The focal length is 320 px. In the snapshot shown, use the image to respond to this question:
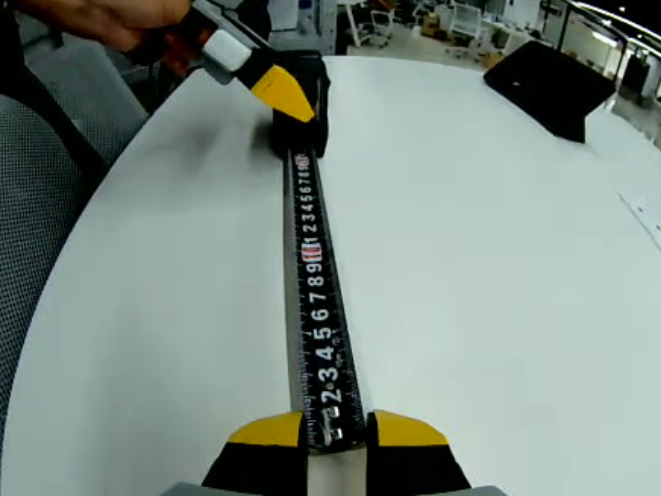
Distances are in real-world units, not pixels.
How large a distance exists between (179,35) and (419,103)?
0.963 ft

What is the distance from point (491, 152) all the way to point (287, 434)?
32.3 centimetres

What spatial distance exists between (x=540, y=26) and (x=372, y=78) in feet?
18.444

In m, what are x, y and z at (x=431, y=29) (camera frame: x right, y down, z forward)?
(1.464, -3.251, 3.790)

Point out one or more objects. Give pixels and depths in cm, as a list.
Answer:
- case [303,141]: 25.1 cm
- blade [313,278]: 16.0 cm

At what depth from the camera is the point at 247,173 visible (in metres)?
0.248

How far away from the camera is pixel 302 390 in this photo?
11.7cm

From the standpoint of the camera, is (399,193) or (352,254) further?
(399,193)

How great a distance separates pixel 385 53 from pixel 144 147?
3.516m

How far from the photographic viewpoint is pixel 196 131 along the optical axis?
302mm

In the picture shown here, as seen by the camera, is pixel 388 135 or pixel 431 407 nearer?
pixel 431 407

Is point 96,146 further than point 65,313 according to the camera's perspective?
Yes

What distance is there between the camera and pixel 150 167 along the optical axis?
0.256 m

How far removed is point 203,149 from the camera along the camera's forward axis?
27.6 cm

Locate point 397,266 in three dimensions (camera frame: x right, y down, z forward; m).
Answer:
(0.040, 0.011, 0.190)

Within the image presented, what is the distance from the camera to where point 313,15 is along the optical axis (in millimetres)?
1121

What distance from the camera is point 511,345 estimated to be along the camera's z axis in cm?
15.4

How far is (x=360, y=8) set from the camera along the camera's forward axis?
318.5cm
